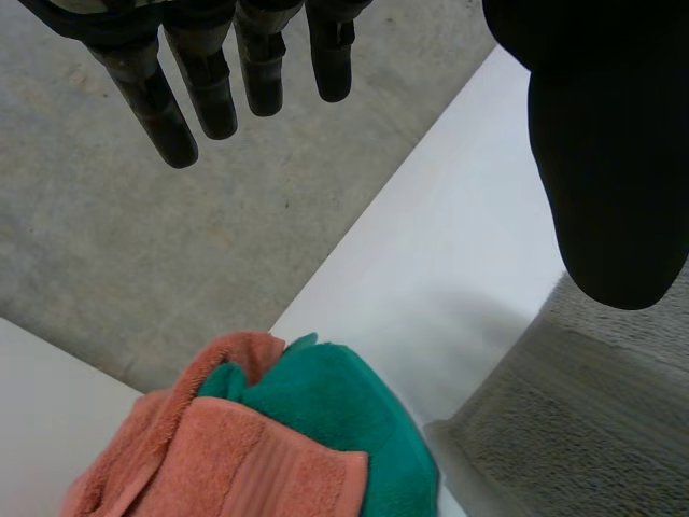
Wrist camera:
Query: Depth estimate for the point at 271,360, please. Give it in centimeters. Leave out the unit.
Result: 38.0
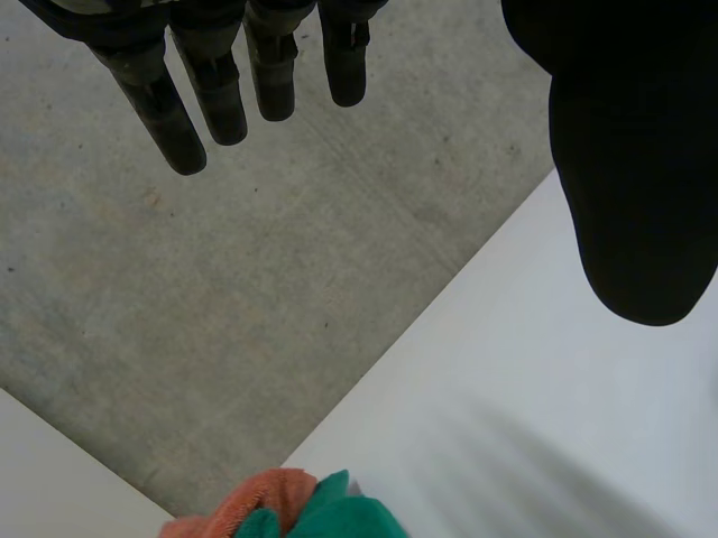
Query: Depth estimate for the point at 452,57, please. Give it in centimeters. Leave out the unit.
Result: 70.0
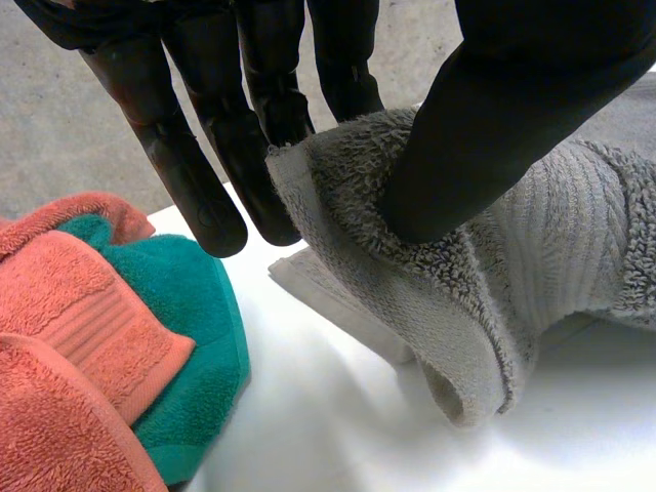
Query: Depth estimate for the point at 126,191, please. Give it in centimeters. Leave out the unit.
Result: 61.5
